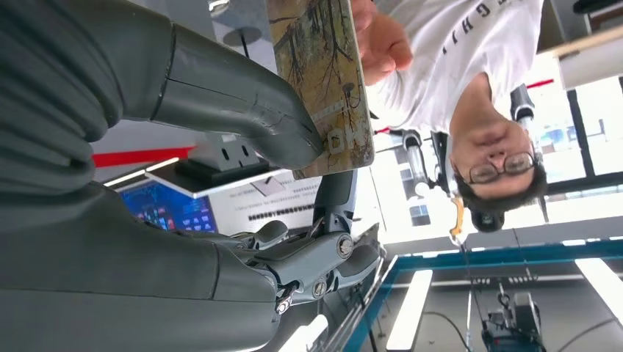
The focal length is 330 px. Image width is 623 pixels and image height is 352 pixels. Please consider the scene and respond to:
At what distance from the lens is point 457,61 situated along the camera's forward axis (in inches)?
26.02

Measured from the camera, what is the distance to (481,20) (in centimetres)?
63.6

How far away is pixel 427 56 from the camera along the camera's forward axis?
656 mm

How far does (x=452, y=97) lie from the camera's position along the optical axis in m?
0.684

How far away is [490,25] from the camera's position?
631 mm

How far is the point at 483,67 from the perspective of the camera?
0.665 meters
